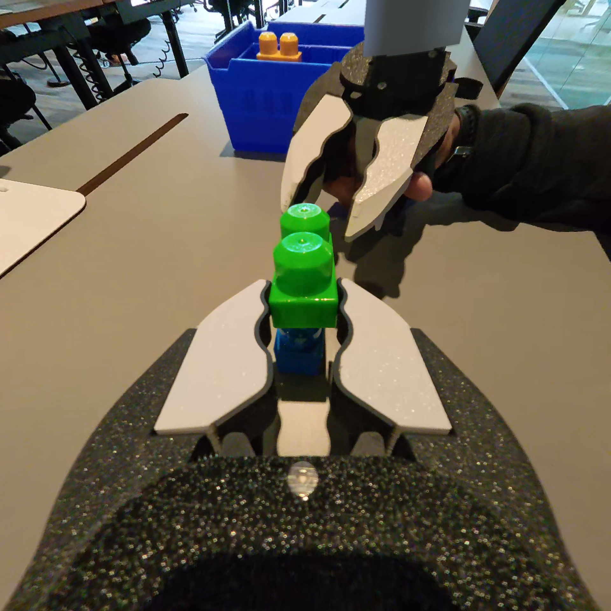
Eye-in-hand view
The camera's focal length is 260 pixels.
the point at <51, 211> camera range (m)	0.29
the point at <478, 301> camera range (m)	0.23
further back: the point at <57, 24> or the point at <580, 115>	point at <57, 24>
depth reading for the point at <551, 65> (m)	3.11
